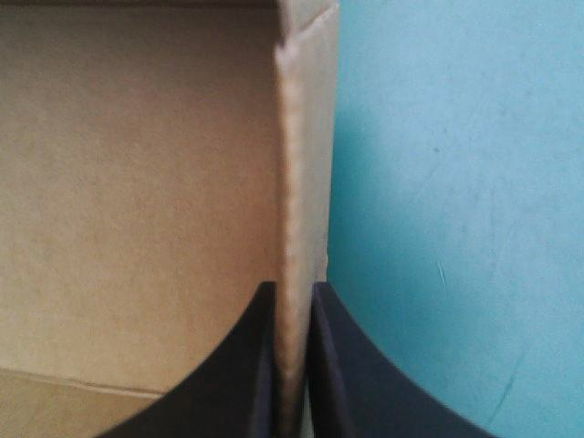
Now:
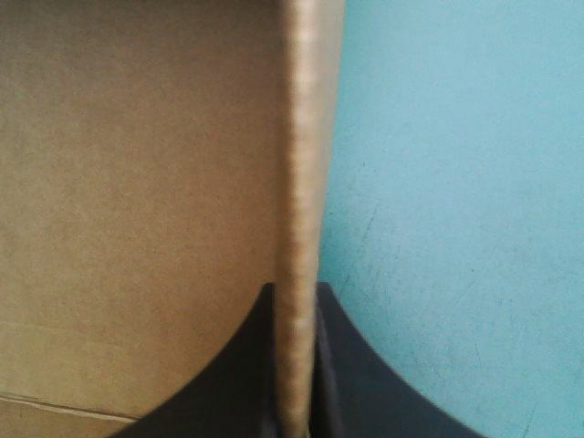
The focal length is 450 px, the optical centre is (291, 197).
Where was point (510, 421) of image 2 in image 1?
[460, 364]
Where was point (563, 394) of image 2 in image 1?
[544, 325]
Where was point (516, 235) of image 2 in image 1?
[480, 87]
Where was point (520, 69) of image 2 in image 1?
out of view
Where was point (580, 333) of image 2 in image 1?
[576, 232]
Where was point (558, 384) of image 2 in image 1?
[537, 310]
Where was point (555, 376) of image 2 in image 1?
[531, 298]
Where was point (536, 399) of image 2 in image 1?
[500, 332]
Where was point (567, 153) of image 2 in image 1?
out of view
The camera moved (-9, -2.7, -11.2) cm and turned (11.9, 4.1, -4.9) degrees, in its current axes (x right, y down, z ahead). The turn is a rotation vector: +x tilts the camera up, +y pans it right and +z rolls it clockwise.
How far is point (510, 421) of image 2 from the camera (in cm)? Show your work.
Same point in image 1: (460, 364)
Lens distortion: small
Corrected for the turn = (460, 364) rotated by (-11.9, -4.1, 4.9) degrees = (420, 489)
Parallax in x = 420 - 510 = -90 px
Pixels from centre = 420 - 291 = 129 px
Depth = (focal length * move right - pixels from centre * move ahead) / parallax = (450 * (-9) - 129 * (-11.2)) / (-90) = (-4050 - (-1444.8)) / (-90) = -2605.2 / (-90) = 28.9 cm
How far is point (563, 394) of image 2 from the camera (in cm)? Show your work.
Same point in image 1: (544, 325)
Lens distortion: small
Corrected for the turn = (544, 325) rotated by (-11.9, -4.1, 4.9) degrees = (507, 449)
Parallax in x = 507 - 563 = -56 px
Pixels from centre = 507 - 291 = 216 px
Depth = (focal length * move right - pixels from centre * move ahead) / parallax = (450 * (-9) - 216 * (-11.2)) / (-56) = (-4050 - (-2419.2)) / (-56) = -1630.8 / (-56) = 29.1 cm
